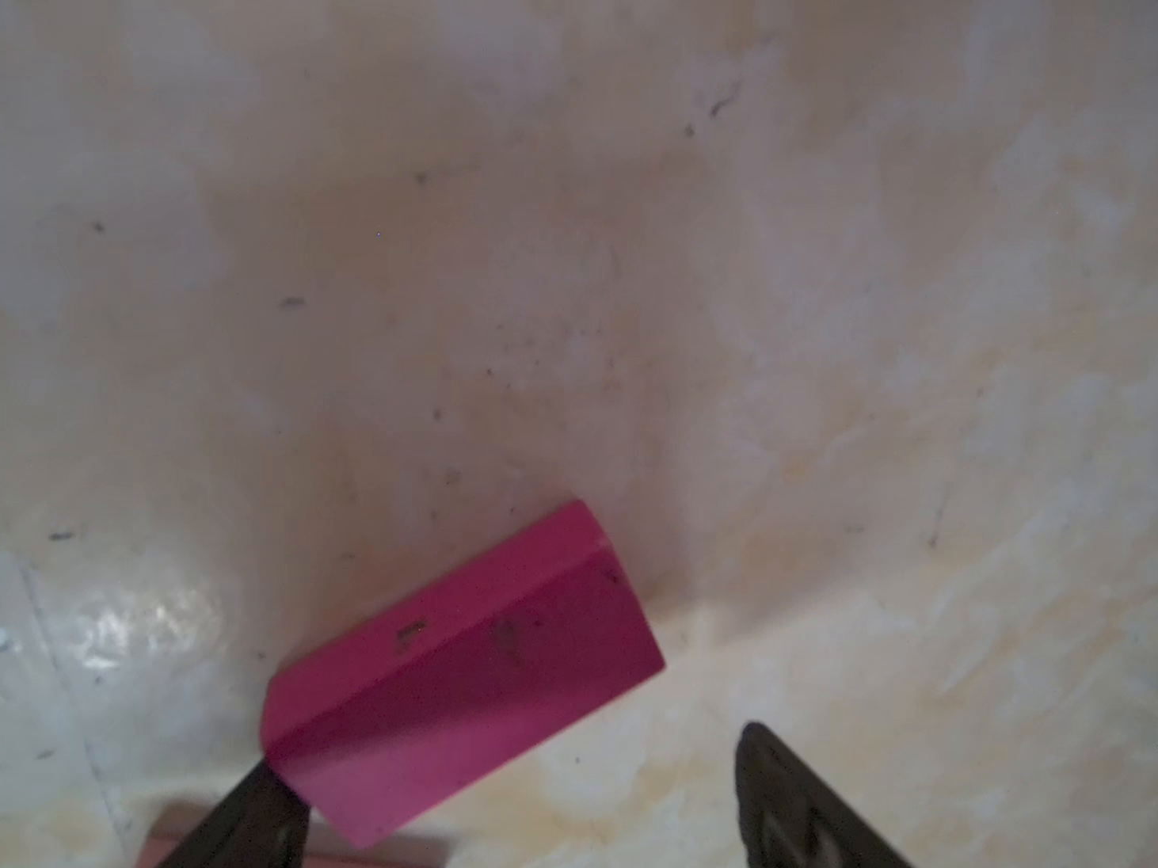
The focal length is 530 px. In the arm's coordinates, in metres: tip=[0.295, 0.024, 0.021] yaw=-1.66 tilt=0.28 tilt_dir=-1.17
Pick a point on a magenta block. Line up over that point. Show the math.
Magenta block: pixel (461, 658)
Where the gripper would land: (518, 773)
Offset right in the image ≈ -0.010 m
Offset up in the image ≈ 0.026 m
Image right, in the arm's axes = (cos(yaw), sin(yaw)) = (cos(-1.66), sin(-1.66)) = (-0.089, -0.996)
Image up, in the arm's axes = (-sin(yaw), cos(yaw)) = (0.996, -0.089)
Move = offset right × image right + offset up × image up = -0.010 × (-0.089, -0.996) + 0.026 × (0.996, -0.089) = (0.027, 0.008) m
Goal = tip + move = (0.295, 0.024) + (0.027, 0.008) = (0.322, 0.032) m
Length of the move = √(0.027² + 0.008²) = 0.028 m
Already lined up (within 0.02 m)? 0.028 ≥ 0.02, so no
